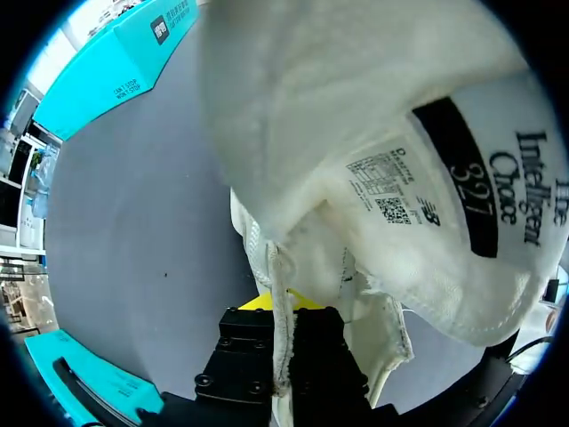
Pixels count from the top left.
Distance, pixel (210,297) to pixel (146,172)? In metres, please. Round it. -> 0.15 metres
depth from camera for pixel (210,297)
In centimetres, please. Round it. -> 15 centimetres
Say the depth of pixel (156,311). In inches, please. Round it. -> 6 inches
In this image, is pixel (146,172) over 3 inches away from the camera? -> yep
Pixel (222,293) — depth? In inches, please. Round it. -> 6 inches
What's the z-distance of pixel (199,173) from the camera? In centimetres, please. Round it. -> 17 centimetres
